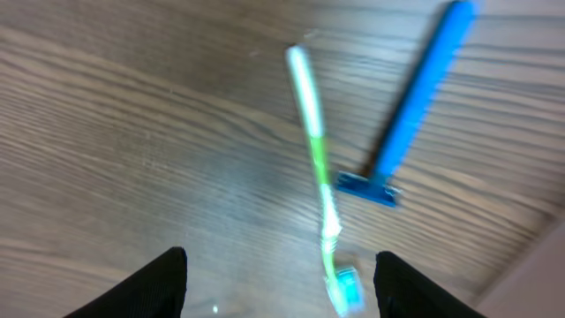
| the spot at pixel [406, 82] camera range | 15.7 centimeters |
| camera-nearest of the spot at pixel [225, 268] and the spot at pixel [297, 72] | The spot at pixel [297, 72] |
| deeper object, the spot at pixel [58, 111] vs the spot at pixel [431, 34] | The spot at pixel [58, 111] |
| depth reading for the spot at pixel [139, 141] | 18.4 centimeters |
